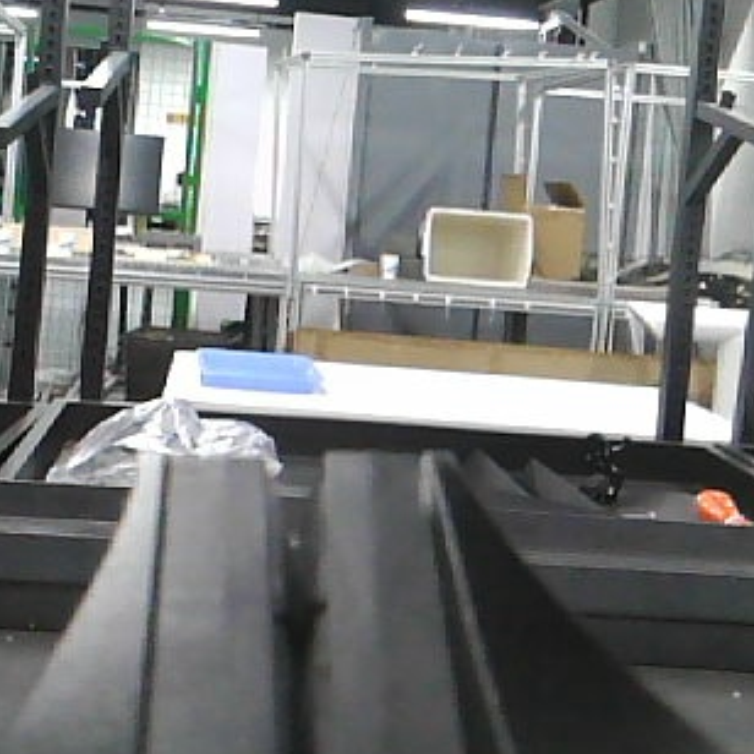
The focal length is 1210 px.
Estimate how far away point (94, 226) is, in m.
2.020
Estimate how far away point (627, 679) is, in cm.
8.4
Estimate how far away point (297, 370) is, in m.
2.433
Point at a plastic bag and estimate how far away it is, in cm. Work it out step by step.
Position in the image: (123, 434)
Edge pixels: (69, 448), (262, 433)
Apparent size = sqrt((262 - 69)^2 + (448 - 433)^2) = 194 px
True size: about 27.8 cm
Distance = focal length * true size / apparent size = 1210 * 27.8 / 194 = 173.4 cm
